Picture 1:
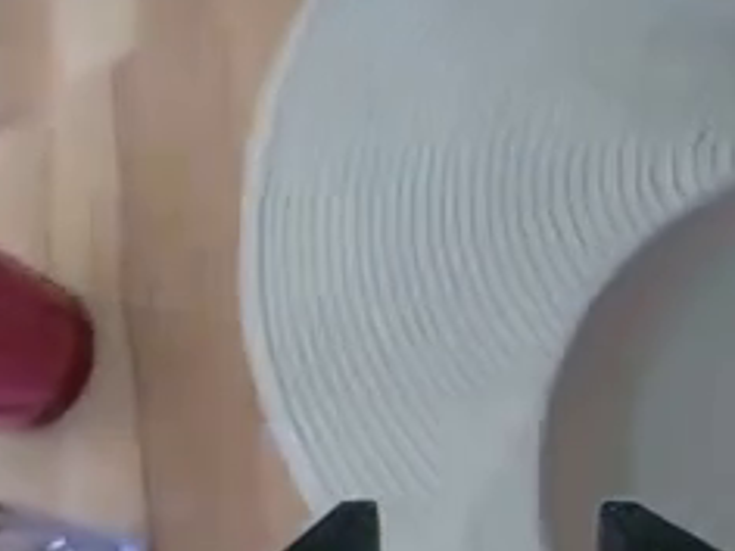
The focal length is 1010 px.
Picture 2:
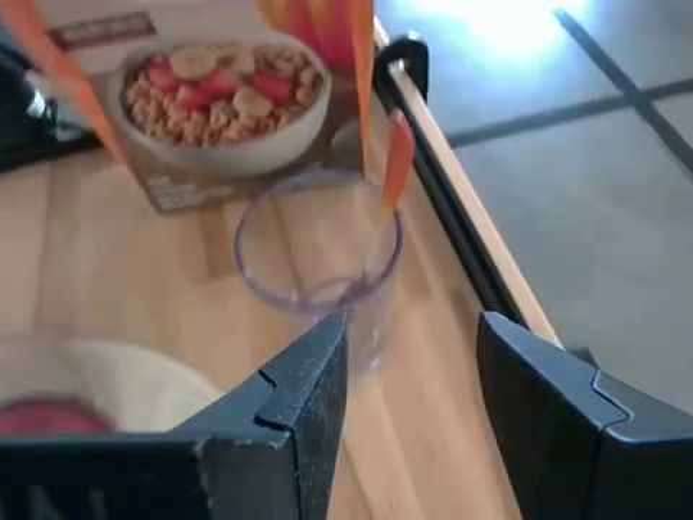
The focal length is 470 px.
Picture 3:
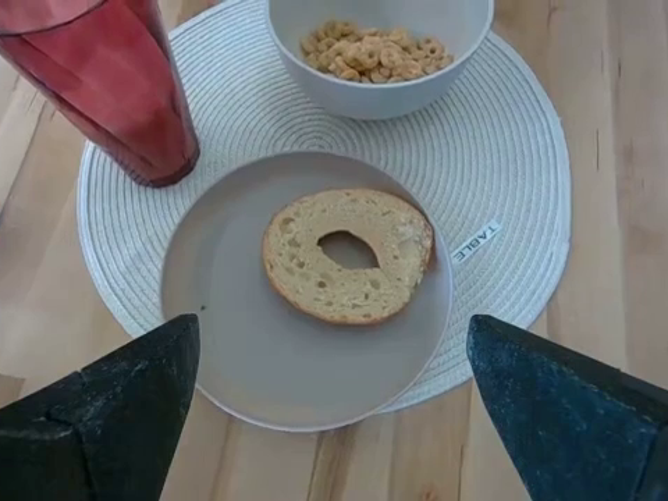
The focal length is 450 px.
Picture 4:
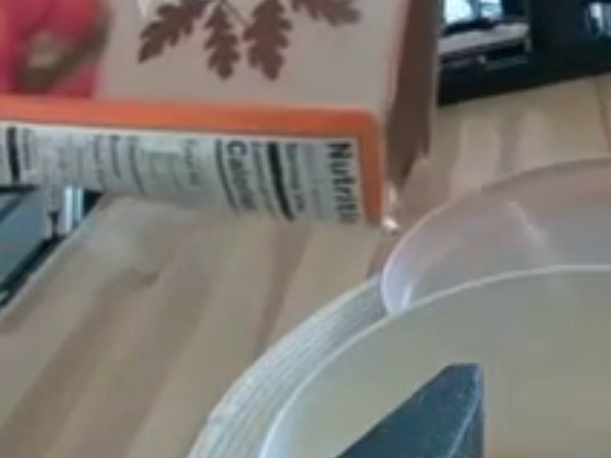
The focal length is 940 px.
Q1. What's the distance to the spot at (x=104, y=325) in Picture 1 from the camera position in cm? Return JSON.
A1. {"value_cm": 40.3}

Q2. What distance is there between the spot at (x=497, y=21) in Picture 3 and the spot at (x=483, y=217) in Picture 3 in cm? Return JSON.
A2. {"value_cm": 18.5}

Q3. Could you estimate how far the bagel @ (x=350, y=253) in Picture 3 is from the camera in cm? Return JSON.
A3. {"value_cm": 30.7}

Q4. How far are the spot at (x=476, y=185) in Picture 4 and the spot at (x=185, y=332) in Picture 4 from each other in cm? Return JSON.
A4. {"value_cm": 15.3}

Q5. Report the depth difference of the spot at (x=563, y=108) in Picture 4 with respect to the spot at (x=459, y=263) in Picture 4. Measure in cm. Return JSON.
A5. {"value_cm": 11.2}

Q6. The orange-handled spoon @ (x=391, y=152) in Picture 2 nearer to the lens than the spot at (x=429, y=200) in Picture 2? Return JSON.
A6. {"value": true}

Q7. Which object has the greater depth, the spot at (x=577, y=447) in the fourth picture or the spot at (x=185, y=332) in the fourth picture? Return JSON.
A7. {"value": "spot at (x=185, y=332) in the fourth picture"}

